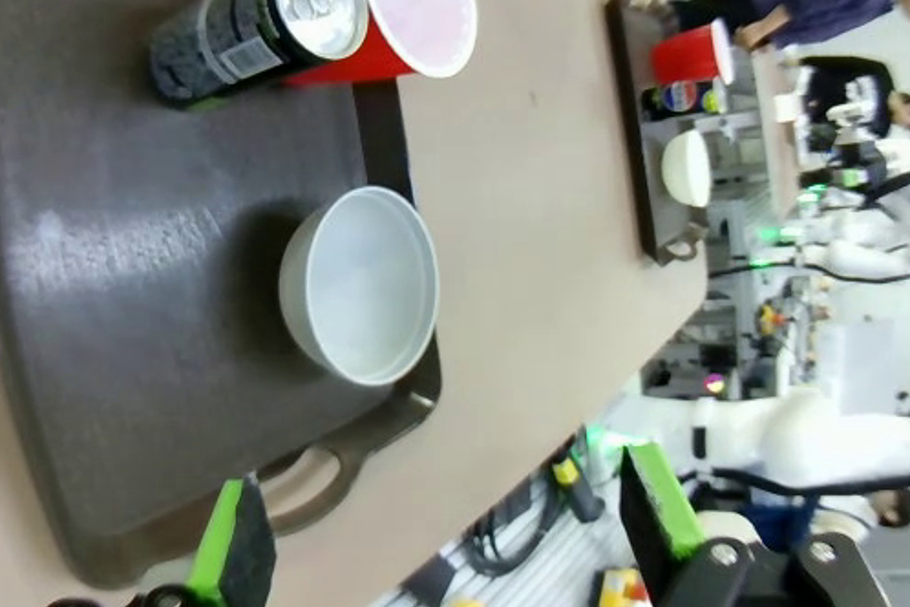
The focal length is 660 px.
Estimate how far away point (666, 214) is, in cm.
90.4
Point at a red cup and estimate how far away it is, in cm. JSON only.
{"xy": [697, 55], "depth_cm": 84.6}
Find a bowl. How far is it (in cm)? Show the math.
Position in the image: (360, 275)
Endpoints: (359, 189), (359, 383)
Apparent size = 383 - 189 = 194 px
Real size ≈ 11.7 cm
Distance from the camera = focal length × real size / apparent size = 660 × 11.7 / 194 = 39.8 cm
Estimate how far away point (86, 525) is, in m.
0.297
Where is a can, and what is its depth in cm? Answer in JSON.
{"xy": [295, 15], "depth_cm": 26.1}
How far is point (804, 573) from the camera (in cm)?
8.9
